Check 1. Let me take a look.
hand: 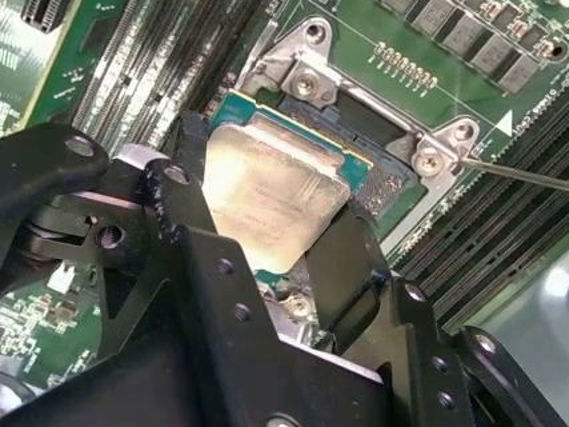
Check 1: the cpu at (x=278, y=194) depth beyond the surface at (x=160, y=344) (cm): 7.1
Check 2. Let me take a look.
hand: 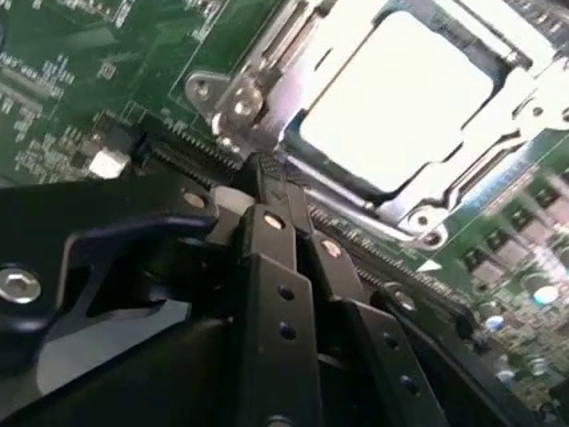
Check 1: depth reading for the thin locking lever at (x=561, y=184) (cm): 13.5
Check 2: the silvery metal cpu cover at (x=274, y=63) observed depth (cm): 14.6
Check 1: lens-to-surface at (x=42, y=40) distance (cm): 14.6
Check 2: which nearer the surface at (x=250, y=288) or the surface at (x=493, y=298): surface at (x=250, y=288)
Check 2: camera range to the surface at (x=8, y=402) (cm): 6.4
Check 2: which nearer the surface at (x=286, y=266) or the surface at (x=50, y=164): surface at (x=286, y=266)
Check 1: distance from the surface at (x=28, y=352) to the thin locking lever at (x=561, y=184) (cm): 20.3
